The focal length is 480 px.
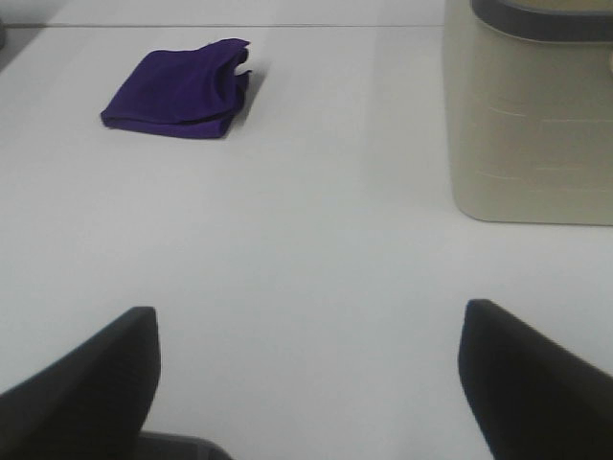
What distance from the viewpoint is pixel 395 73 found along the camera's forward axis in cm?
61.2

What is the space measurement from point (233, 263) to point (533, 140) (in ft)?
0.879

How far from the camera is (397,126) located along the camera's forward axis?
54.1 cm

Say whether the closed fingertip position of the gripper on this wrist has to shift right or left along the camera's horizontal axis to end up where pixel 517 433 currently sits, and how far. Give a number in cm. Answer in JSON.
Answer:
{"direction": "right", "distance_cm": 4.1}

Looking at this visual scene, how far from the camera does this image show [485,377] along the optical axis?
0.351ft

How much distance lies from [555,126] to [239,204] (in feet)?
0.939

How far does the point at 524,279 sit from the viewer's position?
40.4 cm

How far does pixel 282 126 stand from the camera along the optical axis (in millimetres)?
558

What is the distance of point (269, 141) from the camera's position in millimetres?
544

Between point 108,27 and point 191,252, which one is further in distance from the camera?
point 108,27

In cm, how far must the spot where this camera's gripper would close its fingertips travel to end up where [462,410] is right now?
26.9

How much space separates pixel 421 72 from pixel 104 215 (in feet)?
1.348

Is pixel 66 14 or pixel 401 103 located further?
pixel 66 14

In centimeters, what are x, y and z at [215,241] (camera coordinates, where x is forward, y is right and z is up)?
(45.5, -8.6, -2.6)

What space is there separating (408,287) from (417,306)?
18 mm

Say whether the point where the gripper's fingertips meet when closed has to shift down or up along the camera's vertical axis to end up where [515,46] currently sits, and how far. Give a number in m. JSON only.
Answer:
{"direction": "up", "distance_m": 0.137}

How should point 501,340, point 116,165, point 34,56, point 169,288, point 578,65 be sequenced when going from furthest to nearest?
1. point 34,56
2. point 116,165
3. point 169,288
4. point 578,65
5. point 501,340

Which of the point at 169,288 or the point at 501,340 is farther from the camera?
the point at 169,288

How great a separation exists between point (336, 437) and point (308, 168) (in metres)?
0.268

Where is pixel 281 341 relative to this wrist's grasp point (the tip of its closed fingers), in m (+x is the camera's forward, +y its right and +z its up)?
(0.265, -0.021, -0.072)

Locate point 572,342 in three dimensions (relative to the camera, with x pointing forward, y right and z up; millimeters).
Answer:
(366, 201, -98)

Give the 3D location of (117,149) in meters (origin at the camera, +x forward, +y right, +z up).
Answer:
(0.554, -0.218, 0.074)

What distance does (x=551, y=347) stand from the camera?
9.4cm

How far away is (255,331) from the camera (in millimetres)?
393

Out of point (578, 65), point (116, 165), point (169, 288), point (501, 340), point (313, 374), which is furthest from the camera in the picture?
point (116, 165)

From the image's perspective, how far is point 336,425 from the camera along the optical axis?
0.342 meters

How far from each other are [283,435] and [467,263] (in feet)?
0.683
